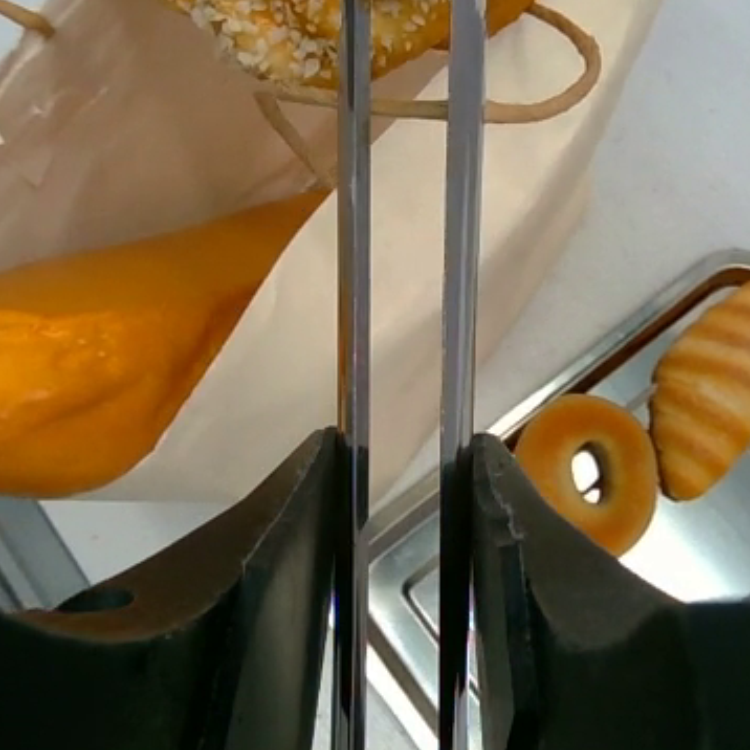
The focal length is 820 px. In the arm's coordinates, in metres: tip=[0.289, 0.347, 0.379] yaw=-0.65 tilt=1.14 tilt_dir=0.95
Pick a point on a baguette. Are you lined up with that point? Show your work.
Baguette: at (84, 357)
Where the gripper would land if lowered vertically: (459, 536)
Gap right in the picture ~ -0.087 m
Gap up in the picture ~ 0.030 m
Picture right, in the arm's axes = (cos(yaw), sin(yaw)) = (cos(-0.65), sin(-0.65)) = (0.796, -0.605)
Picture up, in the arm's axes = (-sin(yaw), cos(yaw)) = (0.605, 0.796)
Move = gap right * picture right + gap up * picture up = -0.087 * (0.796, -0.605) + 0.030 * (0.605, 0.796) = (-0.051, 0.077) m
Target = tip + move = (0.289, 0.347) + (-0.051, 0.077) = (0.238, 0.424) m
Length of the move = sqrt((-0.051)**2 + 0.077**2) = 0.092 m
Lined up (within 0.02 m)? 0.092 >= 0.02, so no
